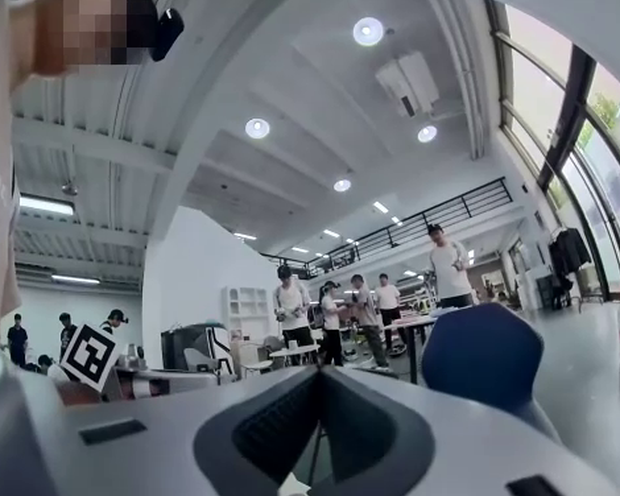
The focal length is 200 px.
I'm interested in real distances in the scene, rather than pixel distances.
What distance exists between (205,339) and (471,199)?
7097 millimetres

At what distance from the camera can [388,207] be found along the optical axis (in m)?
7.557

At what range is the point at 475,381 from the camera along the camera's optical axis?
0.473m

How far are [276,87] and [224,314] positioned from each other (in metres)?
5.226

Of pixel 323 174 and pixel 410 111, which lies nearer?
pixel 410 111

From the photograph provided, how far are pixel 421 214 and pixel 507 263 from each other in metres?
4.075

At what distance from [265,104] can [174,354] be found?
18.267 feet

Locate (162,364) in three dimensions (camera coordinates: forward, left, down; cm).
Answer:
(205.3, 197.9, 148.6)

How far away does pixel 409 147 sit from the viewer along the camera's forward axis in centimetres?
578.6

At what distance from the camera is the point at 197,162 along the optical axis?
164.3 centimetres

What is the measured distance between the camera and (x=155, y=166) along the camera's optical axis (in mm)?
1636

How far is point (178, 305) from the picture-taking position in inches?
120.00

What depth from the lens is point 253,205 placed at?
26.123ft

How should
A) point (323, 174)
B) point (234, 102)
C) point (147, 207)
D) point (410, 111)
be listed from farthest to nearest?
point (323, 174) → point (410, 111) → point (147, 207) → point (234, 102)

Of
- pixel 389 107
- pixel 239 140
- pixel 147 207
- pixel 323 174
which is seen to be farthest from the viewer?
pixel 323 174

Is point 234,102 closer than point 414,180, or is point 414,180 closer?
point 234,102

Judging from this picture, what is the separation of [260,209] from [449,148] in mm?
7339

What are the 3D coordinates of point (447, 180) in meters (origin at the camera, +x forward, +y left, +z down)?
(5.428, -4.331, -2.259)

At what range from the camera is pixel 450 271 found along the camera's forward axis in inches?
78.29

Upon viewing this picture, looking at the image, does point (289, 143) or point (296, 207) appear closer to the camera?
point (289, 143)

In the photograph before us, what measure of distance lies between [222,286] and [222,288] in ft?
0.089

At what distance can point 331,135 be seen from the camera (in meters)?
5.574

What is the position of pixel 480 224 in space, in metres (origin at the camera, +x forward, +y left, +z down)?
(4.356, -4.599, -0.730)
